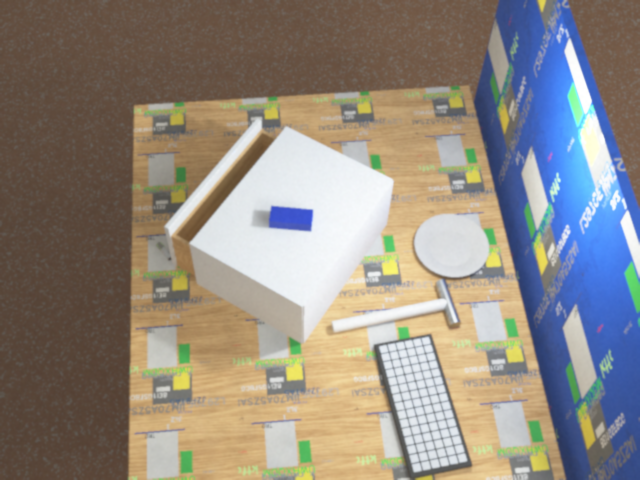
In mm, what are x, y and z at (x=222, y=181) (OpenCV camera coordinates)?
(-220, -132, 2039)

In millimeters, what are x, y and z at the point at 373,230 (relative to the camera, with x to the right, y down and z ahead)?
(121, -22, 2049)

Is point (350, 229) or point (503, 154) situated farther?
point (503, 154)

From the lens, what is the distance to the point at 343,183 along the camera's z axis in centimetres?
198.9

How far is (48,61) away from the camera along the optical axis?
3.262m

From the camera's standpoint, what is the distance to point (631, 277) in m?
1.498

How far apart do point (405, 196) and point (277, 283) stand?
48.5 cm

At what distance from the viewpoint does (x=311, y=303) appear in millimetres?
1864

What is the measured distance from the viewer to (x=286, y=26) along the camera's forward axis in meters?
3.382

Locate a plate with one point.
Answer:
(451,245)

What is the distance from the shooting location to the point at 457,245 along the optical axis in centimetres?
210.8

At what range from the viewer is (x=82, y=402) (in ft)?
8.435

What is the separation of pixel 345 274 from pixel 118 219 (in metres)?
1.149

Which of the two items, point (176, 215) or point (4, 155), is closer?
point (176, 215)

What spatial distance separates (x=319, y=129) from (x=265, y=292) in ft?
1.910

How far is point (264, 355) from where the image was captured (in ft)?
6.403

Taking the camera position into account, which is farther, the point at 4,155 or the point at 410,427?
the point at 4,155

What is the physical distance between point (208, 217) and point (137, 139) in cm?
34.4

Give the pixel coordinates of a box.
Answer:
(291,218)
